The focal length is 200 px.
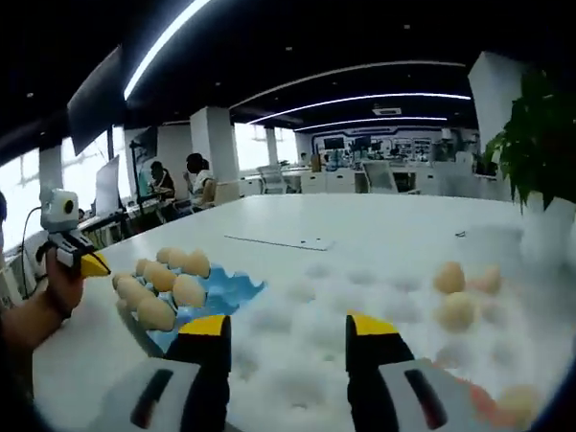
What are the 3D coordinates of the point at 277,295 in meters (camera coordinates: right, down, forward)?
(-0.011, 0.082, 0.198)

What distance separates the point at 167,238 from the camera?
55.7 centimetres

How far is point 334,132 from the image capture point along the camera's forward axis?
18.943 ft

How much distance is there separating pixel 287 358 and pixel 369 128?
6.385m

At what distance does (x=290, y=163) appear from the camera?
5791 mm

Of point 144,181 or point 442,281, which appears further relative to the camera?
point 144,181

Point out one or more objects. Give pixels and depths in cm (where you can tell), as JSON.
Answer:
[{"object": "loose eggs", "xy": [449, 277], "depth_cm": 15.0}, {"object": "plant pot", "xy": [544, 237]}, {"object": "tray", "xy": [222, 287], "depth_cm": 22.0}]

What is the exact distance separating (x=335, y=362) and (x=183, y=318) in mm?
147

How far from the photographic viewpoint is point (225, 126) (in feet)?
13.984

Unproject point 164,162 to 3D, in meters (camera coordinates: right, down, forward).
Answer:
(-2.914, -1.296, 4.021)

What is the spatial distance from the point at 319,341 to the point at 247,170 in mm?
5513

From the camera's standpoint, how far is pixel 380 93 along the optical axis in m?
3.735

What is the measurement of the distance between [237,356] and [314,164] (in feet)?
9.876

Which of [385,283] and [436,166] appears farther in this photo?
[436,166]

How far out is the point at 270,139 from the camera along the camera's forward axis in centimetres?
572.7

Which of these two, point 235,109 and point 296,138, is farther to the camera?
point 296,138

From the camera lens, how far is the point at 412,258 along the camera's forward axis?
0.282 m

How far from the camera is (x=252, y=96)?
3922mm
